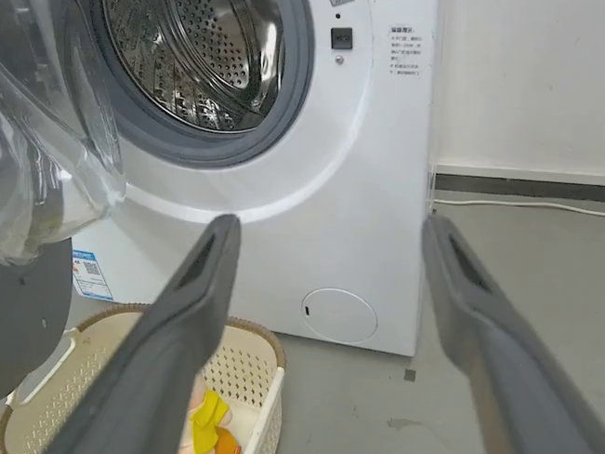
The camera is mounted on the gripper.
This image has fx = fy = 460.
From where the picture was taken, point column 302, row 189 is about fifty-eight centimetres away.
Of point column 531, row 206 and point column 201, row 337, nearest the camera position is point column 201, row 337.
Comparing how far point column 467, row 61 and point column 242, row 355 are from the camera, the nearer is point column 242, row 355.
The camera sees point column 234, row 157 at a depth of fifty-nine centimetres.
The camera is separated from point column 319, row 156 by fifty-five centimetres.
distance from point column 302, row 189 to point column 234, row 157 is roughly ten centimetres
